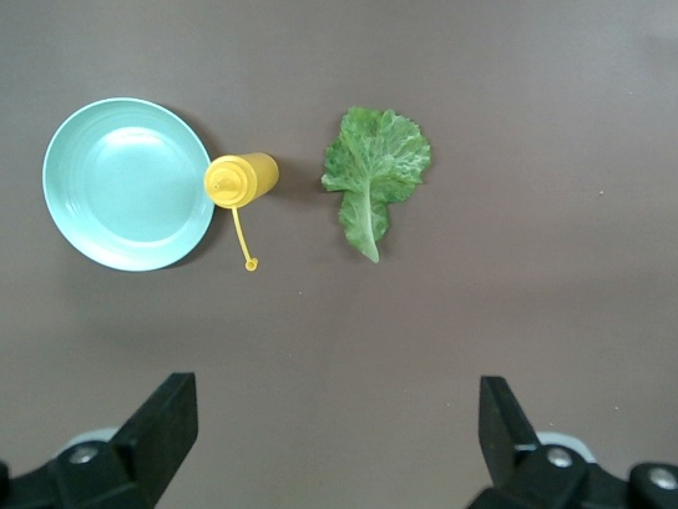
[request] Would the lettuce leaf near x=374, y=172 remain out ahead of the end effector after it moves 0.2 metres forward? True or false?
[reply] True
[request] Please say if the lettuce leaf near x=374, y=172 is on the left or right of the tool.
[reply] Pretty sure it's right.
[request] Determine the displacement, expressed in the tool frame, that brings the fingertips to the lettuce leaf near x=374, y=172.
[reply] It's 0.014 metres right, 0.059 metres up and 0.392 metres forward in the gripper's frame.
